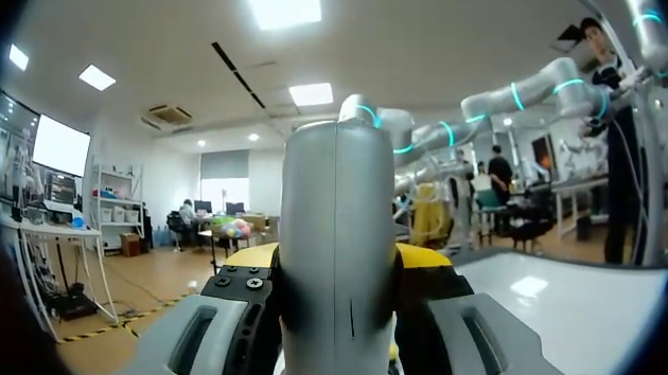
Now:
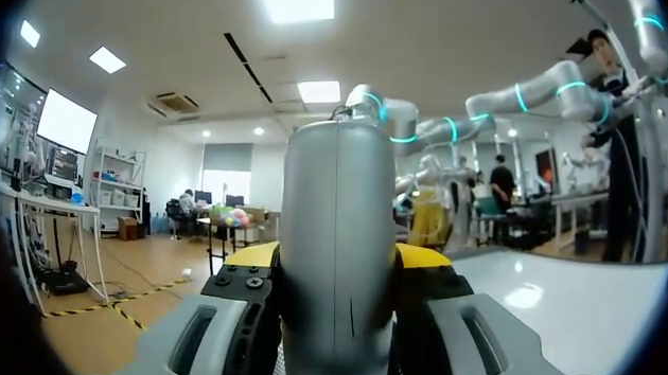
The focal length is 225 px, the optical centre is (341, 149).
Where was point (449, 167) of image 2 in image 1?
[446, 163]
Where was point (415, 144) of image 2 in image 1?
[411, 153]
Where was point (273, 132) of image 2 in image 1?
[268, 137]
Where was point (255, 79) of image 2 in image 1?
[245, 87]
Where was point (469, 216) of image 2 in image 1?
[469, 210]
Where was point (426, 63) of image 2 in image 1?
[417, 59]
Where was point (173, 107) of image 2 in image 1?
[166, 119]
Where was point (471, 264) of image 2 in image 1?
[473, 269]
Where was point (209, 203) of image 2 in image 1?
[209, 212]
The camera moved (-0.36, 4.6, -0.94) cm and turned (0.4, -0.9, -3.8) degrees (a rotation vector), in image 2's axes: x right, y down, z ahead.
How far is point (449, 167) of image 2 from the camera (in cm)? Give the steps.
Match in image 1: (446, 163)
Lens distortion: too large to triangulate
Depth by eye ≈ 185.9 cm
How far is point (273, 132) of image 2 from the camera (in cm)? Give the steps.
Match in image 1: (268, 137)
Lens distortion: small
Without the rotation = (268, 137) rotated by (-0.4, 0.9, 3.8) degrees = (273, 134)
Shift in y = 134 - 132 = 2 px, too small to triangulate
Depth by eye ≈ 484.4 cm
